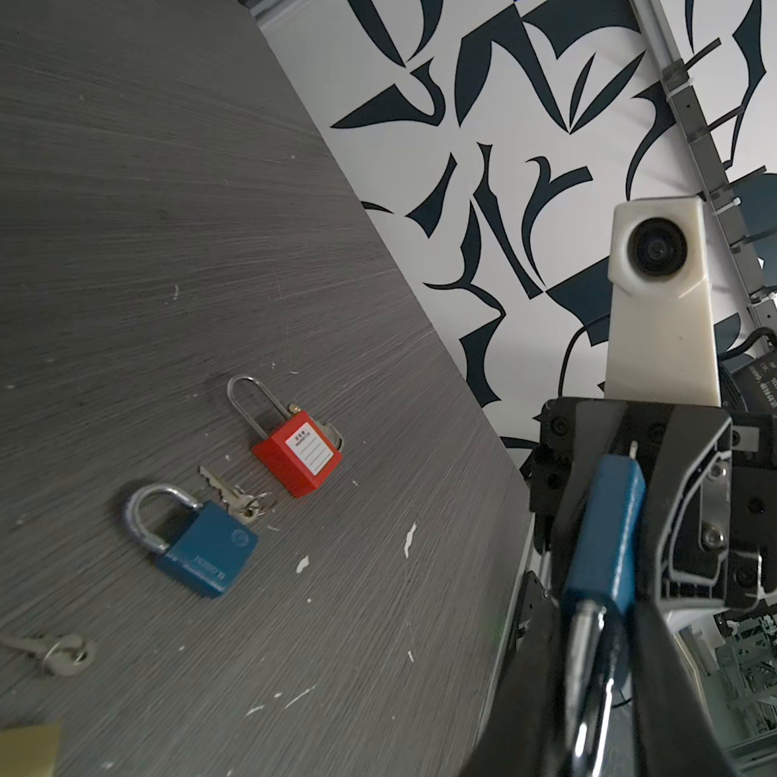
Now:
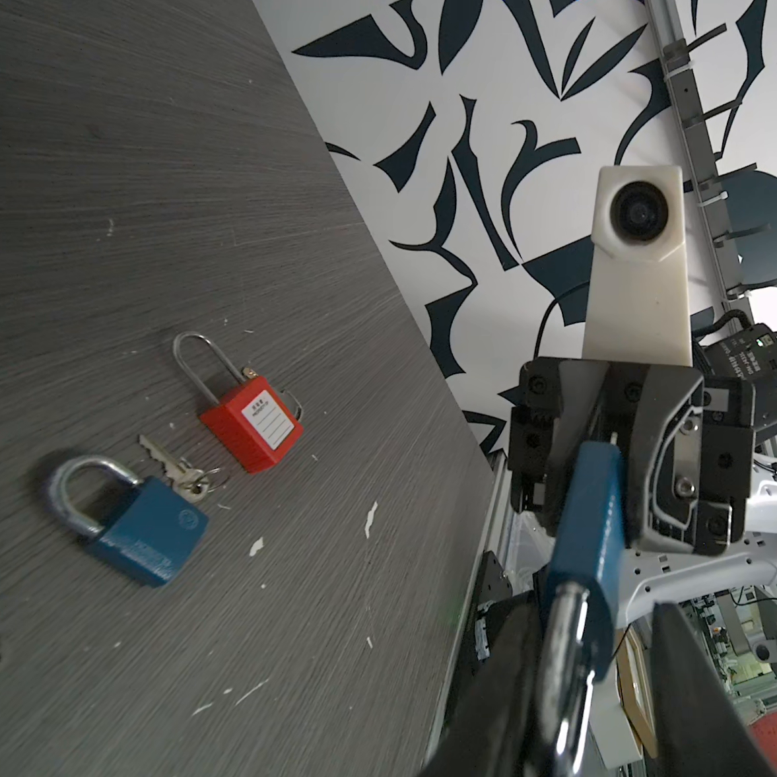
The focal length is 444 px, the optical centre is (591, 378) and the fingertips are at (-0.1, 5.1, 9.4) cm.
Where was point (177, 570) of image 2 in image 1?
[232, 583]
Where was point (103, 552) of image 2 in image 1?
[168, 566]
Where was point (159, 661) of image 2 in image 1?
[217, 665]
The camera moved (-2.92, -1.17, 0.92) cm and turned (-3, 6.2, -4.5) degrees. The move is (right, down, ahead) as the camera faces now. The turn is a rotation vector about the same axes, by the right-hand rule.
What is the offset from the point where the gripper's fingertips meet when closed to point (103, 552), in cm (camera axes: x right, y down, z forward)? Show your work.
In image 1: (168, 566)
Lens distortion: small
Corrected for the turn = (168, 566) rotated by (3, -6.2, 4.5) degrees = (61, 521)
Parallax in x = 61 - 103 = -42 px
Pixels from centre = 61 - 591 = -530 px
Depth = (focal length * move right - pixels from centre * move ahead) / parallax = (444 * (-2.92) - (-530) * 0.92) / (-42) = (-1296.48 - (-487.6)) / (-42) = -808.88 / (-42) = 19.3 cm
Right of the camera ≈ -21.3 cm
Down from the camera ≈ 7.1 cm
From the fingertips = (right, down, depth) - fingertips = (-21.3, 7.1, 19.3) - (-0.1, 5.1, 9.4) = (-21.2, 2.0, 9.9) cm
Between the fingers? no
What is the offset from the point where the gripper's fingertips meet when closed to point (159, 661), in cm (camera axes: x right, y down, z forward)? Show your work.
In image 1: (217, 665)
Lens distortion: small
Corrected for the turn = (217, 665) rotated by (3, -6.2, 4.5) degrees = (118, 628)
Parallax in x = 118 - 159 = -41 px
Pixels from centre = 118 - 591 = -473 px
Depth = (focal length * move right - pixels from centre * move ahead) / parallax = (444 * (-2.92) - (-473) * 0.92) / (-41) = (-1296.48 - (-435.16)) / (-41) = -861.32 / (-41) = 21.0 cm
Right of the camera ≈ -20.6 cm
Down from the camera ≈ 12.5 cm
From the fingertips = (right, down, depth) - fingertips = (-20.6, 12.5, 21.0) - (-0.1, 5.1, 9.4) = (-20.5, 7.4, 11.6) cm
Between the fingers? no
